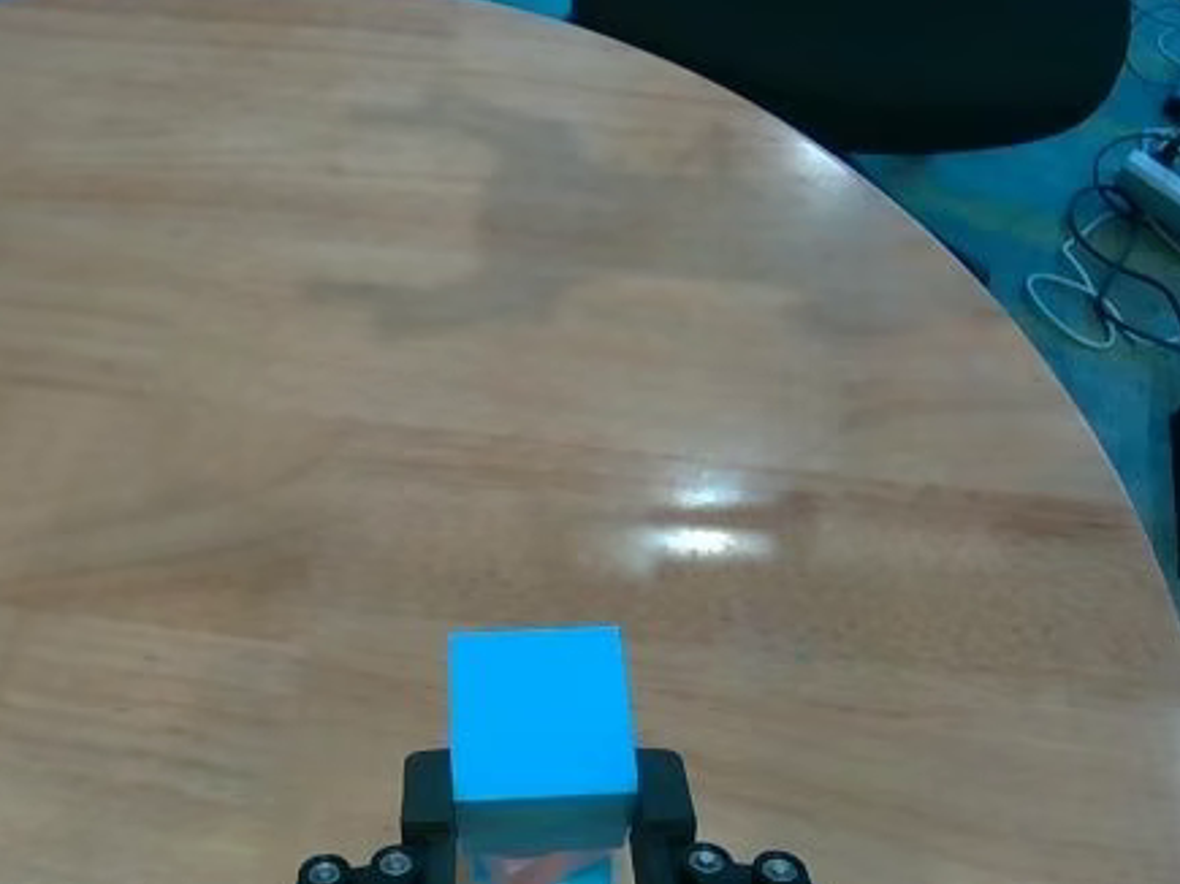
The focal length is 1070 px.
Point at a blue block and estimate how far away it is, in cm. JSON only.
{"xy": [541, 736], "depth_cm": 16.7}
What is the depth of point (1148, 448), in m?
1.261
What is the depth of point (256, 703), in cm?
27.7
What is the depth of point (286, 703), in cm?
27.7
